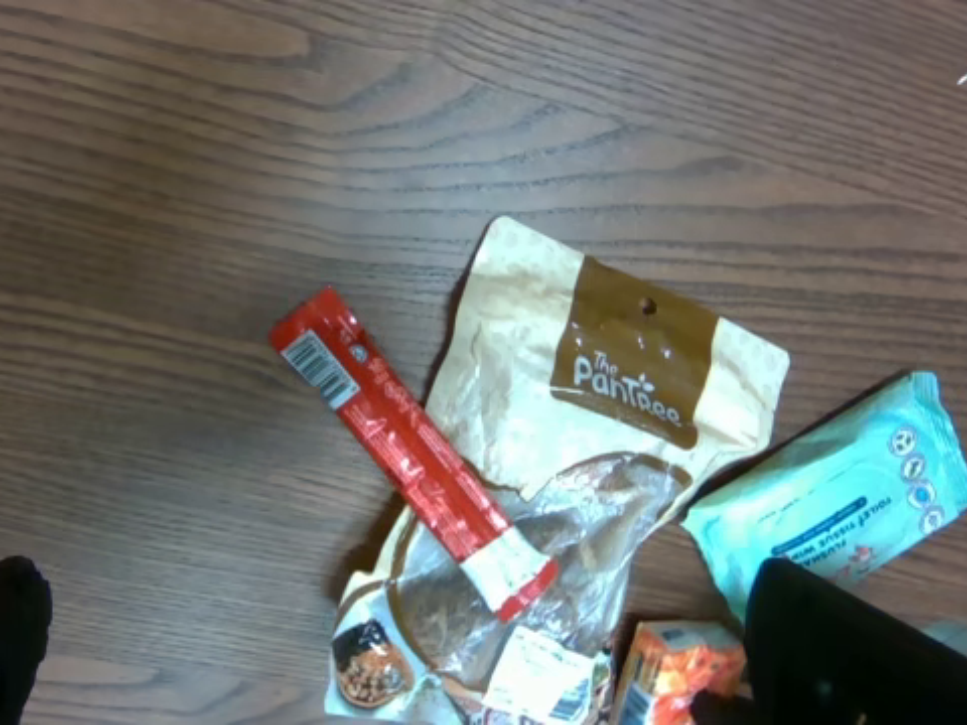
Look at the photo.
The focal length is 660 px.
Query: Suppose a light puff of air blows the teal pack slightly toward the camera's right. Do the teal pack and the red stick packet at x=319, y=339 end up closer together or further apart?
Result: further apart
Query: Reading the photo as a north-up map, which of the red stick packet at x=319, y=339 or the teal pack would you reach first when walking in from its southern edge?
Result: the teal pack
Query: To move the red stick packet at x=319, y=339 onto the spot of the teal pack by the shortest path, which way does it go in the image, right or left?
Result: right
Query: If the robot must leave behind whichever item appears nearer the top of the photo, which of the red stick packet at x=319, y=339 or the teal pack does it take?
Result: the teal pack
